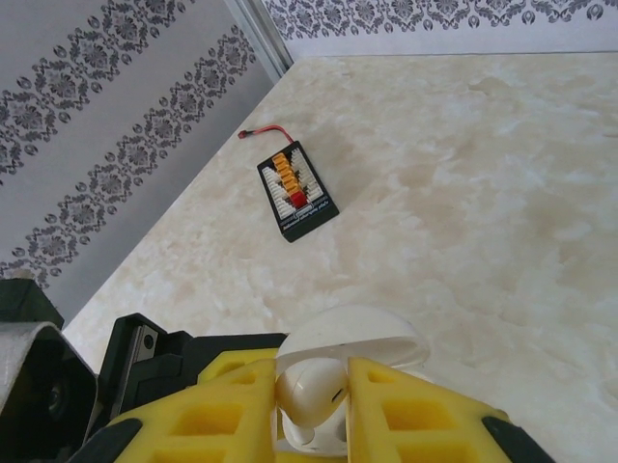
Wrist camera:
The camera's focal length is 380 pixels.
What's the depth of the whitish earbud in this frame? About 82mm
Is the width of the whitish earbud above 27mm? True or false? False
